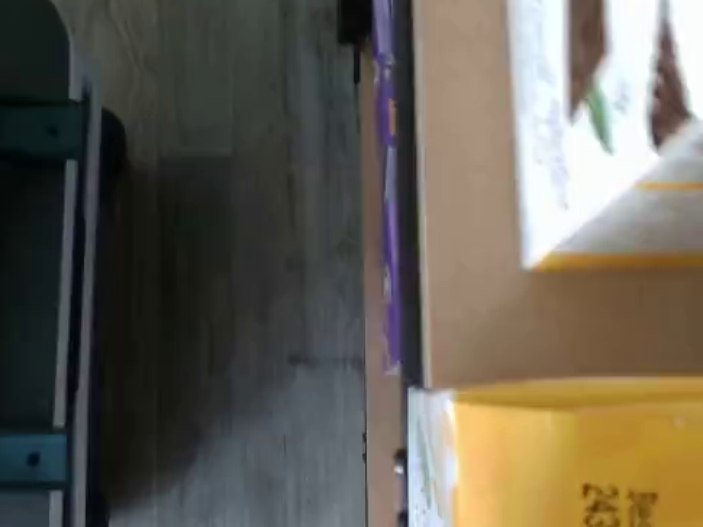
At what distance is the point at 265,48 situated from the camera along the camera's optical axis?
1054mm

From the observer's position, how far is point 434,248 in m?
0.256

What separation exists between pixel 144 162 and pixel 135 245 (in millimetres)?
99

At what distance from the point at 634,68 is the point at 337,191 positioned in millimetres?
876

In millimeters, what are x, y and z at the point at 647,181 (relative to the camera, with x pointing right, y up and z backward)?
(54, 15, -159)

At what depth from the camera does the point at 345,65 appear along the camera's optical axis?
41.40 inches

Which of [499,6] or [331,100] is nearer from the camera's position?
[499,6]

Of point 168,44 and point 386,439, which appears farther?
point 168,44

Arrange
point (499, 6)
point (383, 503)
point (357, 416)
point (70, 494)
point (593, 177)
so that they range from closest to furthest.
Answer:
point (593, 177)
point (499, 6)
point (70, 494)
point (383, 503)
point (357, 416)

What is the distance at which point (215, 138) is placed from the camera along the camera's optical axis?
1032 mm

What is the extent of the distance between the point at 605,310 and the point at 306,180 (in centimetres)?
78.9

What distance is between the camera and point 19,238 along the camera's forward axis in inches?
26.18

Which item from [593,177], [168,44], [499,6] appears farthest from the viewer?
[168,44]

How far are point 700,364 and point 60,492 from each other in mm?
515

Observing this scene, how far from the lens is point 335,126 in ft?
3.402

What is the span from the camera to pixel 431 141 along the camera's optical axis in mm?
263

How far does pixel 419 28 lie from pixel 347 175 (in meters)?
0.756

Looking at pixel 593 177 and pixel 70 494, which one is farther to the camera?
pixel 70 494

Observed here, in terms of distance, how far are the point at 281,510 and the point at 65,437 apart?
0.390m

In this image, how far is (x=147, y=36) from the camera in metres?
1.054

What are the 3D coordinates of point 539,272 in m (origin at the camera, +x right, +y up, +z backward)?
(0.055, -0.003, -0.255)

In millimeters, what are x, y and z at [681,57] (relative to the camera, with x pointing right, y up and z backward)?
(49, 31, -129)

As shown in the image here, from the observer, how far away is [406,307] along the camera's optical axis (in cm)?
28.6
